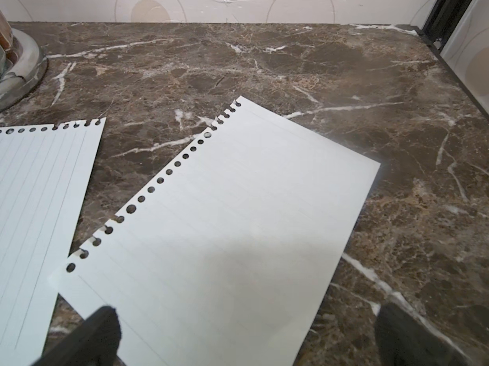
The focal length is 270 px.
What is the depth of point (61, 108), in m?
0.254
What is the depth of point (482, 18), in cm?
34.3
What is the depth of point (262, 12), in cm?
38.9
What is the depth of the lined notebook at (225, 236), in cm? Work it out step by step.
Actual size ≈ 14.5 cm
Opposite edges: (161, 169), (310, 325)
Apparent size = √((310 − 161)² + (325 − 169)²) = 216 px
Distance from the camera = focal length × actual size ÷ apparent size = 270 × 14.5 ÷ 216 = 18.1 cm
